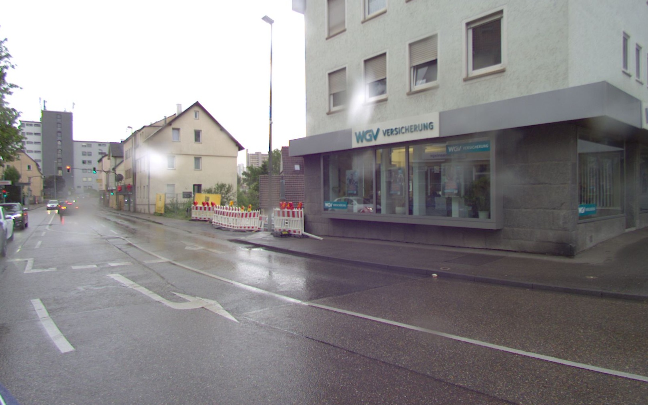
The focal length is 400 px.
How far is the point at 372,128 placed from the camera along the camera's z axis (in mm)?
12446

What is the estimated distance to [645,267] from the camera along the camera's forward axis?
7.75m

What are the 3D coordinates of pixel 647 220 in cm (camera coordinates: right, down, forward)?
(1022, 54, 1296)

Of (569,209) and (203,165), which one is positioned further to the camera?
(203,165)

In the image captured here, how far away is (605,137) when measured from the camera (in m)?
11.2

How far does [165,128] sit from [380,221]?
3410 centimetres

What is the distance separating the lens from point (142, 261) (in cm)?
1043

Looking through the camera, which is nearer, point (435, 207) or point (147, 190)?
point (435, 207)

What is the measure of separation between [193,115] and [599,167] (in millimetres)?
37919

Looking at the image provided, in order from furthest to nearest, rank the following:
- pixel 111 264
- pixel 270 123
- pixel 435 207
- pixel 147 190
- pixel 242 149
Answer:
pixel 242 149
pixel 147 190
pixel 270 123
pixel 435 207
pixel 111 264

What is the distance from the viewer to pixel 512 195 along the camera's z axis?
983 centimetres

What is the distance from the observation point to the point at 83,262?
1024 centimetres

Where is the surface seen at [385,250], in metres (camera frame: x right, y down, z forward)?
(1.72, 1.32, 11.34)

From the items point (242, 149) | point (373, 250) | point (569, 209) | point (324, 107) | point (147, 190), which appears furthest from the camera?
point (242, 149)

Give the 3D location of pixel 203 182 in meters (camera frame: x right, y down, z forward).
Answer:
(-13.11, -2.15, 43.05)

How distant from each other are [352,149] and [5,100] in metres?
25.3

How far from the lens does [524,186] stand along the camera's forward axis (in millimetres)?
9659

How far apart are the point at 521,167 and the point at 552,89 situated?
181 centimetres

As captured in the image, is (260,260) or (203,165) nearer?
(260,260)

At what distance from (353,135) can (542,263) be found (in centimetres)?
656

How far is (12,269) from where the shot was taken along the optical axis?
917 cm

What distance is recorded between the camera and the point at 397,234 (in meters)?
12.7

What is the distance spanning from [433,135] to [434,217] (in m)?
2.18
